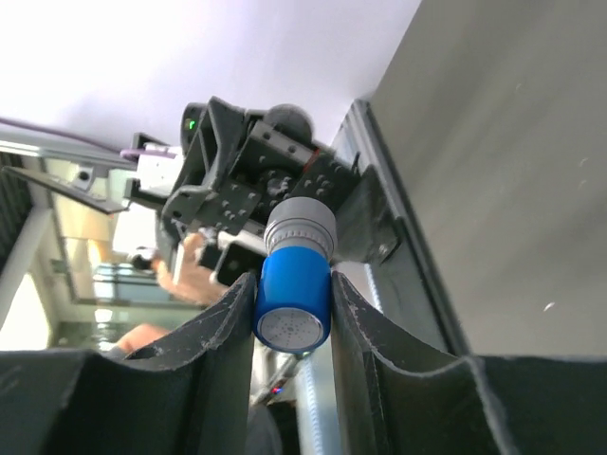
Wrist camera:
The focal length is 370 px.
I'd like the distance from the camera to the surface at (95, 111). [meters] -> About 0.811 meters.
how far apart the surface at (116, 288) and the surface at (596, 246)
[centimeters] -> About 494.9 centimeters.
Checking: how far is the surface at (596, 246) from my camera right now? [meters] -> About 0.331 meters.
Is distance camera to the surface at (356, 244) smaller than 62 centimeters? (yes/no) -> Yes.
